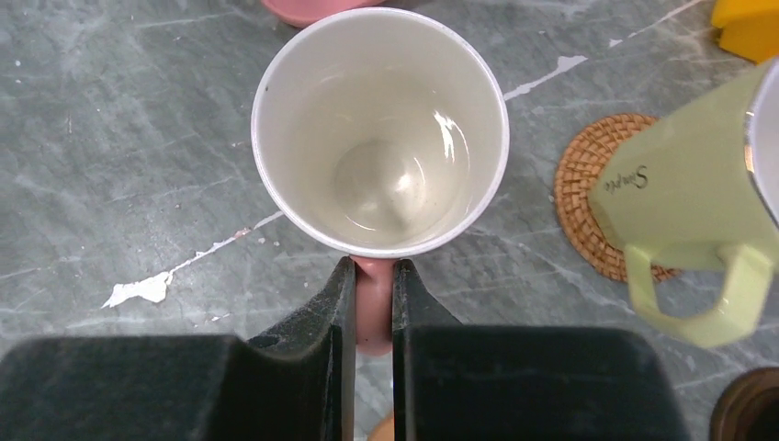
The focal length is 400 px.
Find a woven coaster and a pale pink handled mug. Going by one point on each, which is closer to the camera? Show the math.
Woven coaster: pixel (593, 146), depth ≈ 24.7 cm
Pale pink handled mug: pixel (379, 119), depth ≈ 17.6 cm
Depths: 17.6 < 24.7
Answer: pale pink handled mug
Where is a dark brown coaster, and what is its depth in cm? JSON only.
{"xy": [745, 415], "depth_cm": 23.3}
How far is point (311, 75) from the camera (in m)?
0.139
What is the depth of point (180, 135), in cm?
23.2
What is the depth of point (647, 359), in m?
0.032
